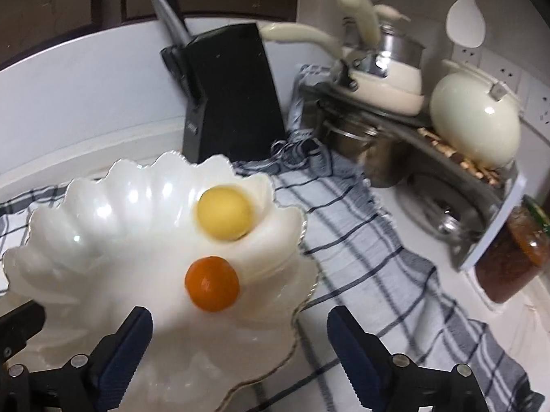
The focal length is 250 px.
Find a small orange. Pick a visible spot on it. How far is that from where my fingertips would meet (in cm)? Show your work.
Where the fingertips would meet: at (241, 308), depth ≈ 12.9 cm
Small orange: at (211, 283), depth ≈ 19.5 cm
Forward = object depth − fingertip depth = 19.5 − 12.9 = 6.6 cm
Right of the fingertips ≈ -2.3 cm
Down from the fingertips ≈ -0.2 cm
Straight-line distance = √(forward² + right² + down²) = √(6.6² + (-2.3)² + (-0.2)²) = 7.0 cm
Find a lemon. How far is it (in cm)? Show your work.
Position in the image: (223, 210)
Opposite edges: (196, 213), (254, 213)
Apparent span = 254 − 196 = 58 px
Actual span ≈ 5.8 cm
Depth = focal length × actual span ÷ apparent span = 250 × 5.8 ÷ 58 = 25.0 cm
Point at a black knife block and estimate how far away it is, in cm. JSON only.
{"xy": [234, 118], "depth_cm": 33.0}
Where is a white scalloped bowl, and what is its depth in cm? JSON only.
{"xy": [121, 241], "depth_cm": 26.9}
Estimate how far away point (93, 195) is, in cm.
26.1
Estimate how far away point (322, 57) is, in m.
0.36
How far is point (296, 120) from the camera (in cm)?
43.1
